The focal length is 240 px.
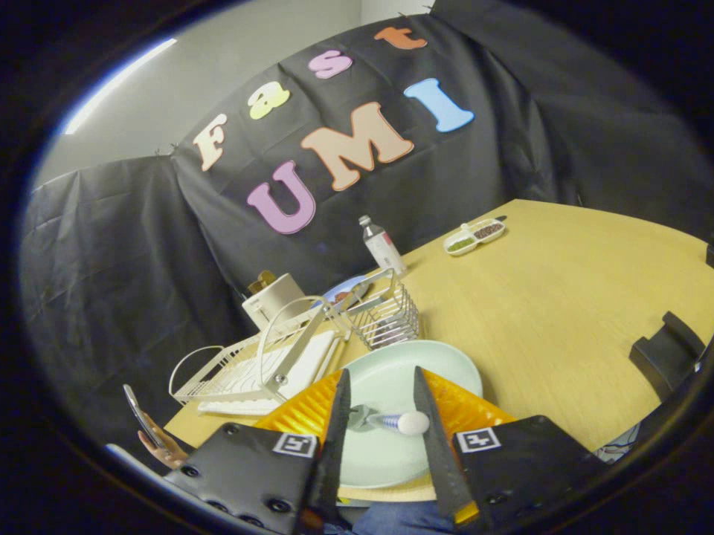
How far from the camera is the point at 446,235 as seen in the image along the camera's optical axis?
0.692m

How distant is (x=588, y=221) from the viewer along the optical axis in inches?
10.93

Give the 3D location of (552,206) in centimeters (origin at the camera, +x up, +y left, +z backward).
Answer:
(17.4, -45.6, -42.2)

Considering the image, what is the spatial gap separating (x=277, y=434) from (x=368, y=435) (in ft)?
0.562

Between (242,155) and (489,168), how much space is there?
1.042m

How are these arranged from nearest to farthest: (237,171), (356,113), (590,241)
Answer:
(590,241)
(356,113)
(237,171)

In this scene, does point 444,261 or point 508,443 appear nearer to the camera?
point 508,443

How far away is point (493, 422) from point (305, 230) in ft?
3.309

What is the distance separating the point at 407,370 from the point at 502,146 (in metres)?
0.855

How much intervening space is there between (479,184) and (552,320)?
68.9 cm

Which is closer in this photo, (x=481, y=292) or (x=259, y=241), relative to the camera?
(x=481, y=292)

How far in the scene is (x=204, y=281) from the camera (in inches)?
39.57

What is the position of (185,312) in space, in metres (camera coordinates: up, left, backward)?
(-0.212, 0.760, -0.858)

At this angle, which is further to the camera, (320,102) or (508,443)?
(320,102)

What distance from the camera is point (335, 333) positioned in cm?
46.0

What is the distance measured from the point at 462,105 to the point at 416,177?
39.3 cm

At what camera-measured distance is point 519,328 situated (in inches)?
8.45

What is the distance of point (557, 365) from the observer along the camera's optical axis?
0.142 meters

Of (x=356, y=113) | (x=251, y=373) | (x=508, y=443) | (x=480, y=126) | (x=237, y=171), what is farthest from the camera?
(x=237, y=171)

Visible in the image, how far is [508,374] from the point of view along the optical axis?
173mm

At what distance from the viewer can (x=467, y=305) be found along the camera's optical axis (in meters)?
0.314

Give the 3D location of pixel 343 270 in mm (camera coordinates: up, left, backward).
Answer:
(-12, 56, -1027)

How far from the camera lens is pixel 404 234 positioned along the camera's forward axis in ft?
2.933
